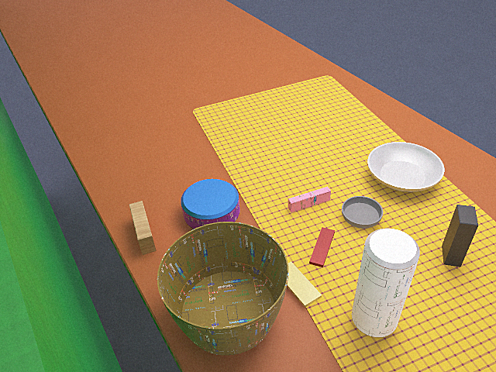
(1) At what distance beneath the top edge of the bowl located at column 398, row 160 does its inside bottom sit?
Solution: 2.1 cm.
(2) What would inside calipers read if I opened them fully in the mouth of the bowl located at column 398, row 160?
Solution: 10.8 cm.
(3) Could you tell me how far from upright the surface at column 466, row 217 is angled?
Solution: 90°.
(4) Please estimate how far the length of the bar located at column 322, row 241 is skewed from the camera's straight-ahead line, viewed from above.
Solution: 24°.
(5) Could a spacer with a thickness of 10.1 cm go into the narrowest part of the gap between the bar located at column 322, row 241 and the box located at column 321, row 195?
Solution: No.
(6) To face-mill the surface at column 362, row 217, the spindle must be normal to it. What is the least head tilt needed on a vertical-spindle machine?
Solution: 0°.
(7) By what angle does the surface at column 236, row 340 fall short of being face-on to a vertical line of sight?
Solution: 79°.
